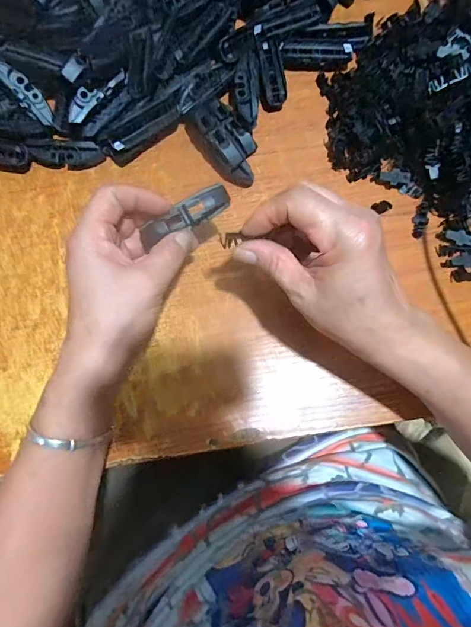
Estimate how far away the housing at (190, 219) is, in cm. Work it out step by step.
Edges: (140, 240), (228, 193)
Actual span ≈ 7.5 cm
Apparent span = sqrt((228 - 140)^2 + (240 - 193)^2) = 100 px
Focal length ≈ 380 px
Depth = focal length * actual span / apparent span = 380 * 7.5 / 100 = 28.5 cm
